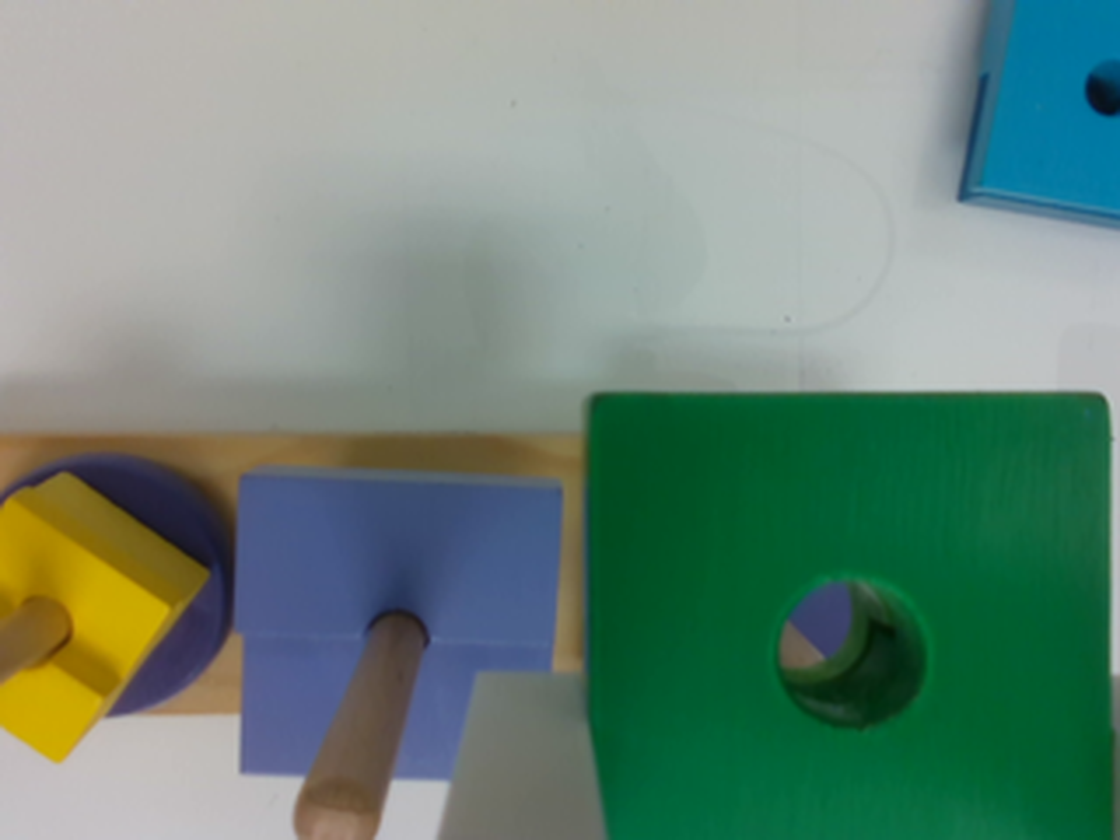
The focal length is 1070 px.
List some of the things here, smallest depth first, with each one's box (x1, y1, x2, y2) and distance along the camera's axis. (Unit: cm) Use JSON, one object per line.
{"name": "purple rectangular block", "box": [234, 469, 560, 644], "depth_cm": 25.4}
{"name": "blue block", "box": [234, 469, 564, 780], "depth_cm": 25.4}
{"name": "purple rectangular block", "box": [242, 637, 553, 780], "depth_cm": 26.4}
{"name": "yellow block", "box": [0, 472, 210, 763], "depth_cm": 27.0}
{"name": "purple round disc", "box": [0, 452, 231, 718], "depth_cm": 30.3}
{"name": "blue block", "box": [959, 0, 1120, 224], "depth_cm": 31.9}

